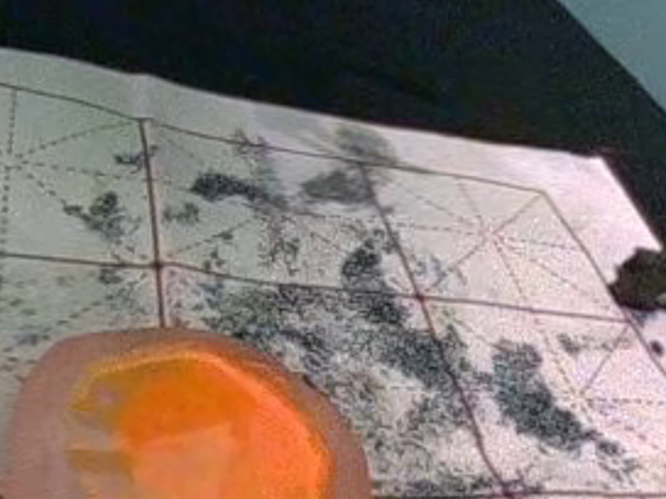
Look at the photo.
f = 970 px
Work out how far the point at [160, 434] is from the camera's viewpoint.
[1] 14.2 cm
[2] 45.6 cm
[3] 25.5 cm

3

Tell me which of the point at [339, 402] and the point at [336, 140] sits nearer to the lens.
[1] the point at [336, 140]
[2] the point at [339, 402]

2

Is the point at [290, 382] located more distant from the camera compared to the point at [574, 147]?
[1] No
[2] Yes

1

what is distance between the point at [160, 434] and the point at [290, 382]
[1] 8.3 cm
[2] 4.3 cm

2

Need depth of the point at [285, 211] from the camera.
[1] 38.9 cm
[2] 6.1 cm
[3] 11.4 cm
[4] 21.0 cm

1

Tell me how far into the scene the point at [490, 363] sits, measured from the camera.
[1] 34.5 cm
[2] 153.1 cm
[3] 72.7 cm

1

